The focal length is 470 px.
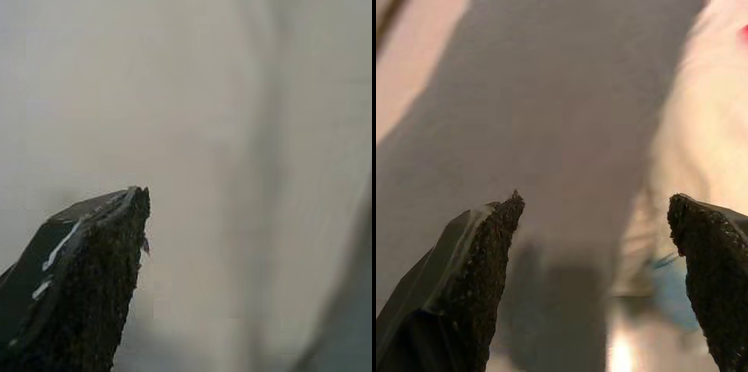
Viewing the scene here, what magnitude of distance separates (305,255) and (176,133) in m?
0.154

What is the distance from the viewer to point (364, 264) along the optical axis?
288 mm

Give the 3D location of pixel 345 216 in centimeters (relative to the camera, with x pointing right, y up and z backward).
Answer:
(12.7, -2.5, -36.2)

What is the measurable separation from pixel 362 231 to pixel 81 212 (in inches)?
12.18

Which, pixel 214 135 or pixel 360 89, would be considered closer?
pixel 214 135

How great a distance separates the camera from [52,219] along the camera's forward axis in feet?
0.291

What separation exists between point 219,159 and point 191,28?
9.1 cm

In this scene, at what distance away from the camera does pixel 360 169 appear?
38.3 cm

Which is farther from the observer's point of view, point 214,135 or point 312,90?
point 312,90

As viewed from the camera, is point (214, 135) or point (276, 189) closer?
point (214, 135)

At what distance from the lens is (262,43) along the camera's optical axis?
0.327m

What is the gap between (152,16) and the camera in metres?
0.291

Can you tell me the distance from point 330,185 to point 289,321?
117 mm

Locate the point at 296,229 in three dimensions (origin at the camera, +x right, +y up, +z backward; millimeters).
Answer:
(86, -34, -359)

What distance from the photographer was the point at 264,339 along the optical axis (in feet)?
1.047

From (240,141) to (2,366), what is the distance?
0.230 metres

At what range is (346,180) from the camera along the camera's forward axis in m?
0.378

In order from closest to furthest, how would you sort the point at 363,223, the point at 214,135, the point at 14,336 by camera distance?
the point at 14,336 < the point at 214,135 < the point at 363,223

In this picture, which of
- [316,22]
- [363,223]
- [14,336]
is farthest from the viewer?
[316,22]

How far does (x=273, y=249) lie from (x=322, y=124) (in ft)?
0.435

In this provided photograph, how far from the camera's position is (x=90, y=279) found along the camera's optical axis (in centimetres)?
8.1

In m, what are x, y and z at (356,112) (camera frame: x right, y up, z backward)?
(0.157, 0.067, -0.413)

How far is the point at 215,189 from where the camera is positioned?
10.27 inches
